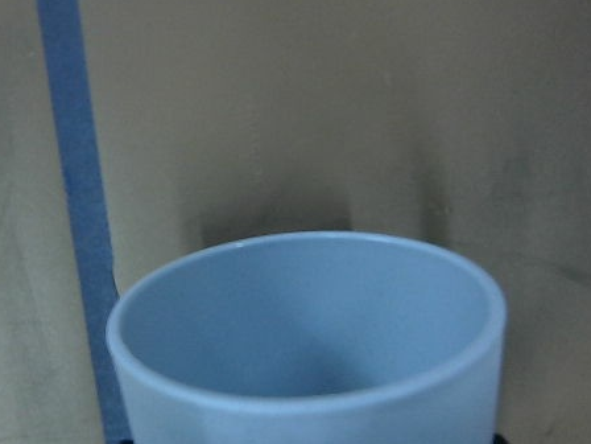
which one closer to camera, the spot at pixel [147, 238] or the spot at pixel [475, 403]?
Answer:
the spot at pixel [475, 403]
What distance is the spot at pixel [141, 72] from the camera at, in mm?
Answer:
153 mm
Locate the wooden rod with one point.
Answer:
not in frame
